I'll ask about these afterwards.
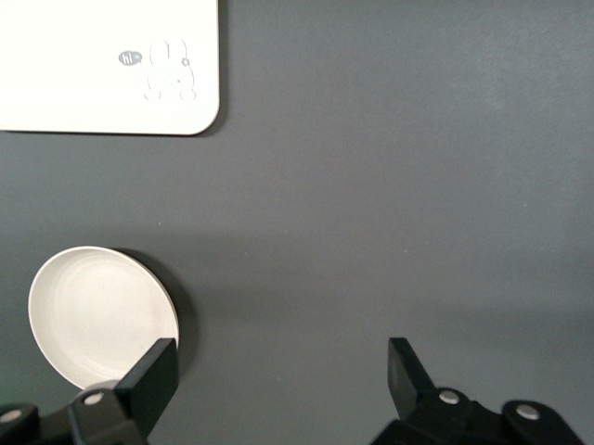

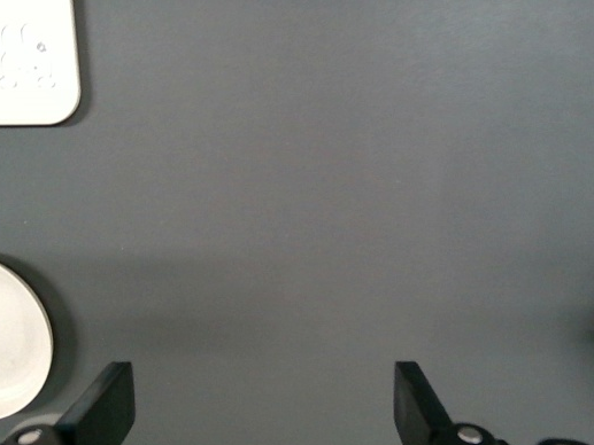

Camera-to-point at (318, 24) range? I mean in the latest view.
42.3 cm

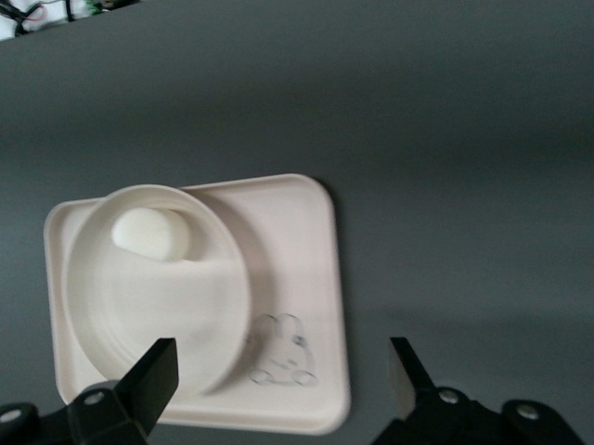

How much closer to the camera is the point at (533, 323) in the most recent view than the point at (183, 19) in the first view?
9.8 cm

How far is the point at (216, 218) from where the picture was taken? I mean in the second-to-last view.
46.3 cm

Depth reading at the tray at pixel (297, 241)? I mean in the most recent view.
31.5 cm

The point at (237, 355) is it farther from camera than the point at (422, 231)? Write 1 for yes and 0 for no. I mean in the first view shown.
1

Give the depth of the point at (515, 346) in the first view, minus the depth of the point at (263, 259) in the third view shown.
6.7 cm

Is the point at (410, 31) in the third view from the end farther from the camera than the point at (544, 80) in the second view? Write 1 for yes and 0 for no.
0

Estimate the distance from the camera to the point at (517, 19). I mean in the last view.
27.1 cm

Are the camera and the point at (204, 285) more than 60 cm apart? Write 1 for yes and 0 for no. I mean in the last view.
0

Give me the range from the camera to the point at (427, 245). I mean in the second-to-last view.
46.2 cm

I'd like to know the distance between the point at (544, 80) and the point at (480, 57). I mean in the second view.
6.5 cm

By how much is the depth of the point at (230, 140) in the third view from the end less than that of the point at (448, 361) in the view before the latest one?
9.6 cm

